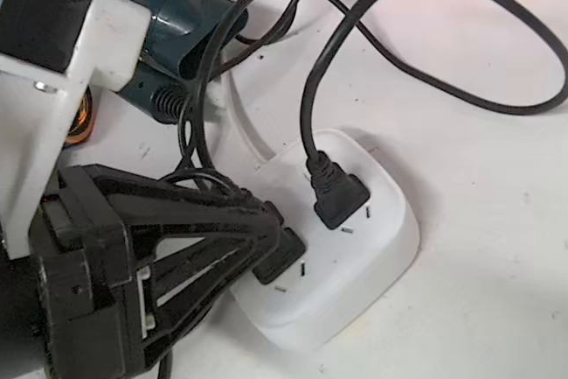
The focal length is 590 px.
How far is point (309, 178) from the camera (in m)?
0.323
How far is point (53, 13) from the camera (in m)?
0.191
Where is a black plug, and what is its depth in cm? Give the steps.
Position in the image: (340, 192)
Edge pixels: (307, 162), (352, 213)
Size in pixels = √((352 − 307)² + (213 − 162)²) = 68 px
Real size ≈ 3.4 cm
Distance = focal length × real size / size in pixels = 590 × 3.4 / 68 = 29.5 cm
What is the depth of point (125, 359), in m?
0.211
